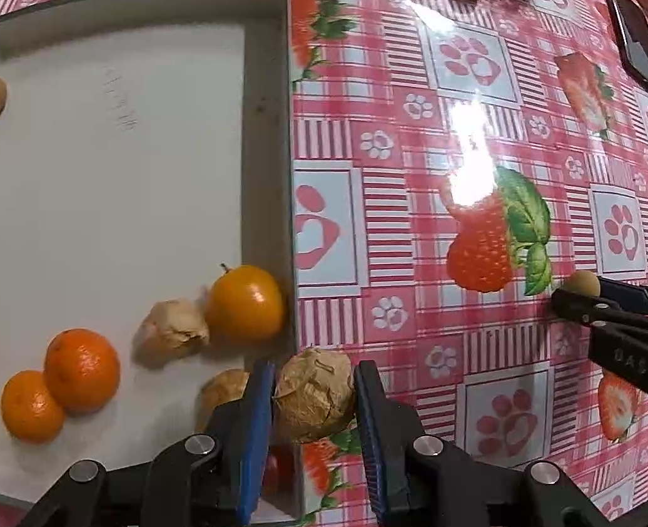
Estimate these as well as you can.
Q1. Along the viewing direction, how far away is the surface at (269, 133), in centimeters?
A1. It's roughly 19.9 centimeters from the lens.

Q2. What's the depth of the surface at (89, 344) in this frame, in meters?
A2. The camera is 0.148 meters from the surface at (89, 344).

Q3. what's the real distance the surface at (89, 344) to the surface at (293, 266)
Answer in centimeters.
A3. approx 10.0 centimeters

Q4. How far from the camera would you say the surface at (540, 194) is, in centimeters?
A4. About 22.9 centimeters.

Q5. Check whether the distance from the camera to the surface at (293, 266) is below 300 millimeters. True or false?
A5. true

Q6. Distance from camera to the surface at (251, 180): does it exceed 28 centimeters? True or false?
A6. false

